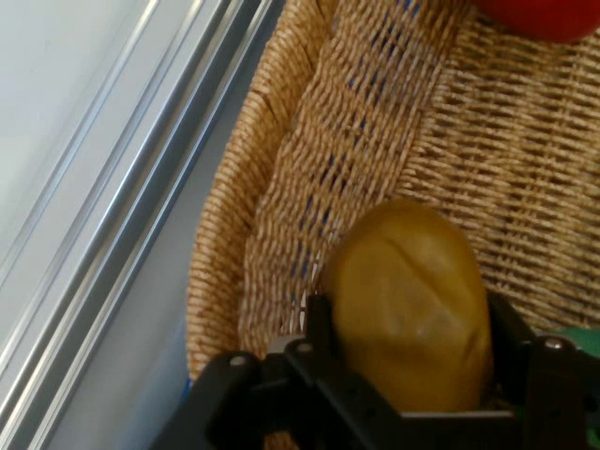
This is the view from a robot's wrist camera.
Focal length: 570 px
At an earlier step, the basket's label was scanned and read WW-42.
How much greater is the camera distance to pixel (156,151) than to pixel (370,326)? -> 6.5in
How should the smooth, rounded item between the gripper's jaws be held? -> Firmly but gently, without squeezing hard.
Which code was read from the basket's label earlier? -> WW-42
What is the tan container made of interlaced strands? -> It is a woven wicker basket.
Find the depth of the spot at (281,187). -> 8.5in
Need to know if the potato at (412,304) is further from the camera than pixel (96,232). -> no
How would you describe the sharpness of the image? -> The image is somewhat soft, with limited fine detail.
